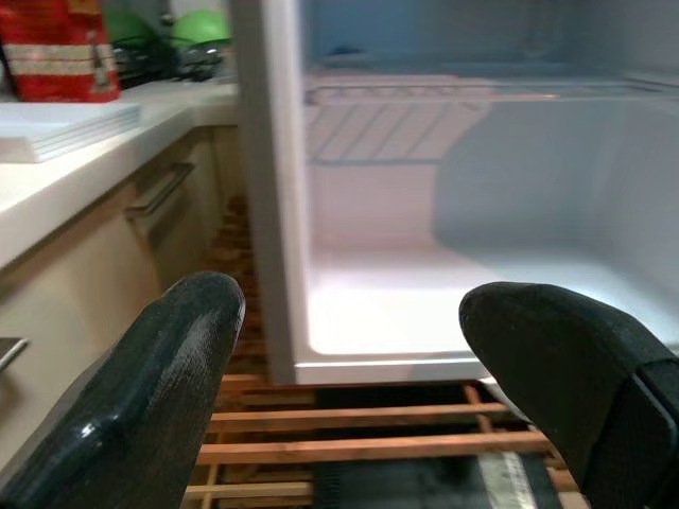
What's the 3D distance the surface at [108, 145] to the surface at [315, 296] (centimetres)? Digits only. 27.7
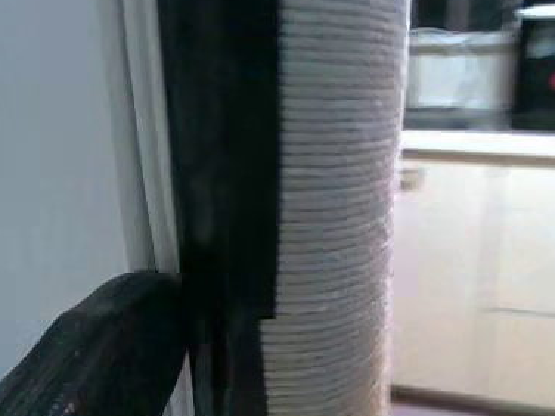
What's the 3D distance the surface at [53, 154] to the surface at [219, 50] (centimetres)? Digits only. 3.5
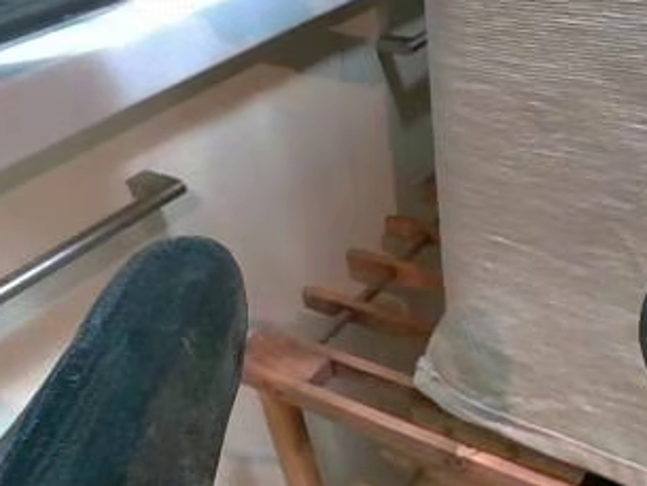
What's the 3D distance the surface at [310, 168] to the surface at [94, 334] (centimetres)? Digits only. 50.8
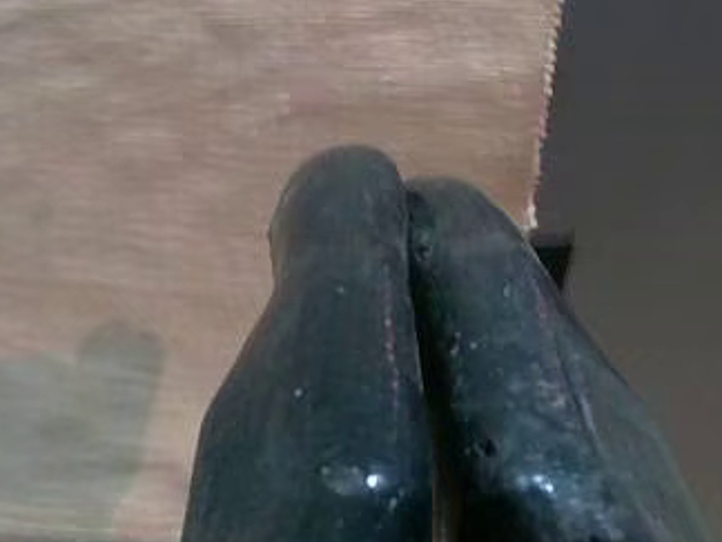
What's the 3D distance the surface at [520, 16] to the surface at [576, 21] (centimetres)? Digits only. 1.4
